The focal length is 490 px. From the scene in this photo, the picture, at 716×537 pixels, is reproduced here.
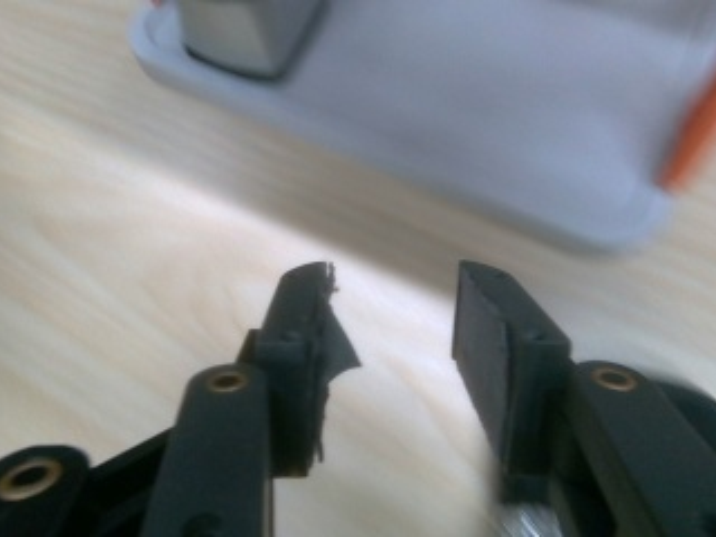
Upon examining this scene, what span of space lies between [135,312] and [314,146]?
9.8 centimetres

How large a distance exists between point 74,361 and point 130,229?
55mm

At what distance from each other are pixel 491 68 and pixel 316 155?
8.1cm

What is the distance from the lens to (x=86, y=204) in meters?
0.202

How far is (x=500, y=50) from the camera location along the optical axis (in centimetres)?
20.6

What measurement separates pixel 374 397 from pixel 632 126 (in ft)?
0.469

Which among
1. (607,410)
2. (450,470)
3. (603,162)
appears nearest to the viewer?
(607,410)

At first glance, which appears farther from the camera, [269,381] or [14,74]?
[14,74]

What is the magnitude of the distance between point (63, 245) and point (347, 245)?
0.384ft

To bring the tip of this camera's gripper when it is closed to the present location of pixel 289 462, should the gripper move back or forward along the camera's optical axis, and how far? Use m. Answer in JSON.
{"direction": "back", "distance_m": 0.037}

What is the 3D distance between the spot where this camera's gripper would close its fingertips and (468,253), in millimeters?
82

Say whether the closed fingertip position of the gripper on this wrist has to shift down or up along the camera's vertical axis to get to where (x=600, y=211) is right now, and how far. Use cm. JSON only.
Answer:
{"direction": "up", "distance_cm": 2.7}

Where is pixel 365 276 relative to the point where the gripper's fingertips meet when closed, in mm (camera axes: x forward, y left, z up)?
(73, 4, 4)

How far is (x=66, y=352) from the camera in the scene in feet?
0.595

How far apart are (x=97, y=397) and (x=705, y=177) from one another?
9.66 inches

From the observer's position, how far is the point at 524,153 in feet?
0.611

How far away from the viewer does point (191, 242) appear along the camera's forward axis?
194 mm

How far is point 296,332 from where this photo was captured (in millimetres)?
77

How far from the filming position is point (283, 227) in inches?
7.63

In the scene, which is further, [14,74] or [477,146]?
[14,74]

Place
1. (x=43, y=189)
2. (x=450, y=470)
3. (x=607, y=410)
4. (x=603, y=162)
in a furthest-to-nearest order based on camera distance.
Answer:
(x=43, y=189) → (x=603, y=162) → (x=450, y=470) → (x=607, y=410)

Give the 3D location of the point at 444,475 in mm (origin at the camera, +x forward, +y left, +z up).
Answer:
(161, -28, -69)

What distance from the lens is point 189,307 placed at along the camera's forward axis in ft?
0.606

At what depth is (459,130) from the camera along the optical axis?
0.627 feet

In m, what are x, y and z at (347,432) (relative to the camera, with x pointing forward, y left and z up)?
(0.167, 0.004, -0.057)

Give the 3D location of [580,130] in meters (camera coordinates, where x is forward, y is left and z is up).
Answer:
(0.190, -0.086, 0.053)

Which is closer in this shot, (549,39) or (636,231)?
(636,231)
